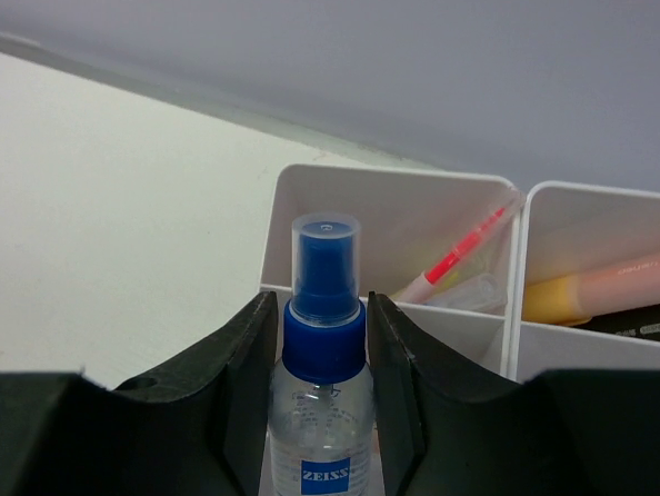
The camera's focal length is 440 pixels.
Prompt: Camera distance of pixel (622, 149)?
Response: I'd say 289 mm.

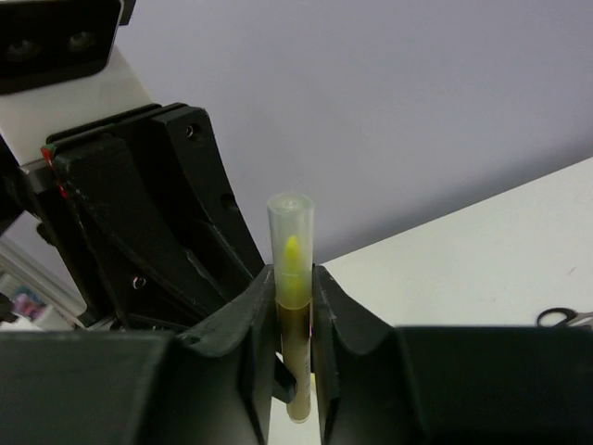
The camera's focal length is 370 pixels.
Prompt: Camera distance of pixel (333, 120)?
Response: I'd say 563 mm.

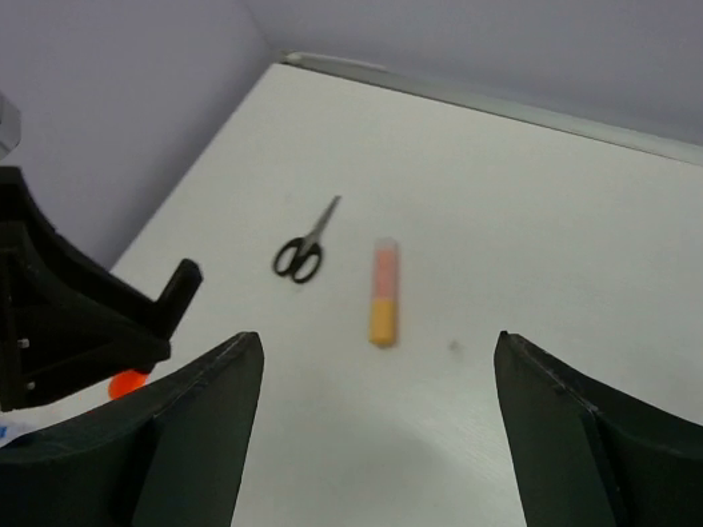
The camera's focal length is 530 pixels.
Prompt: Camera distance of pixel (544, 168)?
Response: I'd say 532 mm.

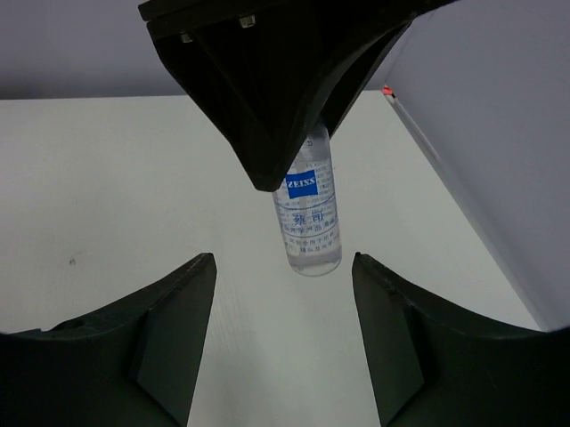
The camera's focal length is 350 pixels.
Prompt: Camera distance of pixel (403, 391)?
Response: I'd say 85 mm.

